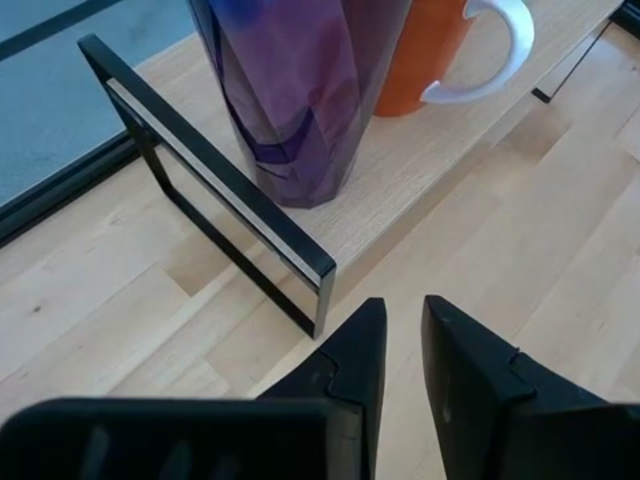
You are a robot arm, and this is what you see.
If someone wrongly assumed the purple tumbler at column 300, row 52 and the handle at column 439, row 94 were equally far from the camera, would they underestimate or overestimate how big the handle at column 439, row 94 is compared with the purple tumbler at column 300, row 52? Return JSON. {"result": "underestimate"}
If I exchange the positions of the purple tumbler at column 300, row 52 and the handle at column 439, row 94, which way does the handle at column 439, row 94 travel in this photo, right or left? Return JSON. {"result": "left"}
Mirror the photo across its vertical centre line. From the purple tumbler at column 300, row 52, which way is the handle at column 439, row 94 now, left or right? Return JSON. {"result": "left"}
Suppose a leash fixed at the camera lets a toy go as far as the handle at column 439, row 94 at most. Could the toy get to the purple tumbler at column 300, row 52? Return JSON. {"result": "yes"}
